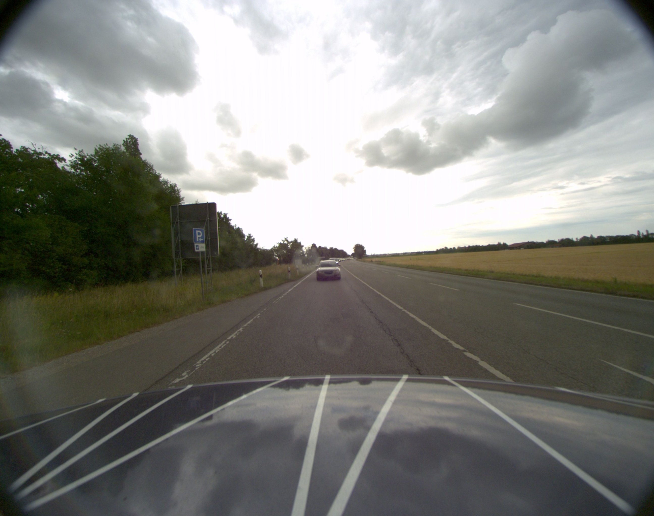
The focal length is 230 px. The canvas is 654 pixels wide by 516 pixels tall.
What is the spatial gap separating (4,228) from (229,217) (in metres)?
38.9

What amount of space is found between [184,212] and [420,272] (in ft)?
66.7

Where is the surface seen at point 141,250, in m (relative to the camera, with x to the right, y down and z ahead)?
(-12.79, -0.66, 15.70)

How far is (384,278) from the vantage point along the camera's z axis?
17.4 metres

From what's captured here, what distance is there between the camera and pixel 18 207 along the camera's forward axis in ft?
31.9

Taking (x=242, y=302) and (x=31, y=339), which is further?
(x=242, y=302)

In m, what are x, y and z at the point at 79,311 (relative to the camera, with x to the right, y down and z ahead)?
(-8.37, 1.69, 7.71)

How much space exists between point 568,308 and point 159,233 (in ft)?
73.2

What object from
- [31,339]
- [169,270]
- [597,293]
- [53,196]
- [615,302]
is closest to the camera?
[31,339]

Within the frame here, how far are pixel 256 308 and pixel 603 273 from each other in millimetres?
20977

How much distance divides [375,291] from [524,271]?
46.7ft

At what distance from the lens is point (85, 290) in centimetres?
1207

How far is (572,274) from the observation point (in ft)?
48.9

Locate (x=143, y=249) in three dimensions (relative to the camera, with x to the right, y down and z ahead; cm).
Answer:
(-1264, -79, 1573)

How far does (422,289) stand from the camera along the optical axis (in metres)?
11.3

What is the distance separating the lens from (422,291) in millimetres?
10767

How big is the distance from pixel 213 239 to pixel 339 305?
27.1ft

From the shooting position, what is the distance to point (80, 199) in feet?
46.3

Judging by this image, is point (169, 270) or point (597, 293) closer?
point (597, 293)

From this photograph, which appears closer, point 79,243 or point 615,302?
point 615,302

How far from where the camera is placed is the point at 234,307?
8692mm

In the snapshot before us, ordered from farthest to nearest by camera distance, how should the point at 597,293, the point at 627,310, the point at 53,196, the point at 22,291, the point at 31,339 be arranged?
the point at 53,196, the point at 22,291, the point at 597,293, the point at 627,310, the point at 31,339

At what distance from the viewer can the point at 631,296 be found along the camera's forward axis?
768 cm
